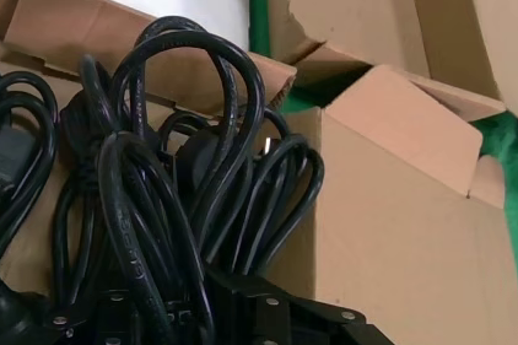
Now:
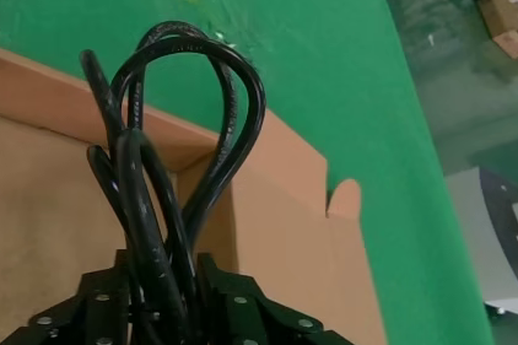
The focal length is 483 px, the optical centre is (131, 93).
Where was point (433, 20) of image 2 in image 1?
out of view
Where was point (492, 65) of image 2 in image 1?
out of view
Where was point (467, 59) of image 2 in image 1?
out of view
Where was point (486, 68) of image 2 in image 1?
out of view
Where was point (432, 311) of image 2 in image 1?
out of view
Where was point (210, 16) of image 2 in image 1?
out of view
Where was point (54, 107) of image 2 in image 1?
out of view
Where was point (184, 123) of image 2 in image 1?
out of view
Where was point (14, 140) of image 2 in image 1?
out of view
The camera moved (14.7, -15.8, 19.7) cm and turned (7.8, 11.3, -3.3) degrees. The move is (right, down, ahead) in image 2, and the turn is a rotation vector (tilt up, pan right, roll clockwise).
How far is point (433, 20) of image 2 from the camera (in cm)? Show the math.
Same point in image 1: out of view, so can't triangulate
Estimated depth ≈ 354.8 cm
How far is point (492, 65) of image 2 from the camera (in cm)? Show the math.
Same point in image 1: out of view, so can't triangulate
Estimated depth ≈ 377.3 cm
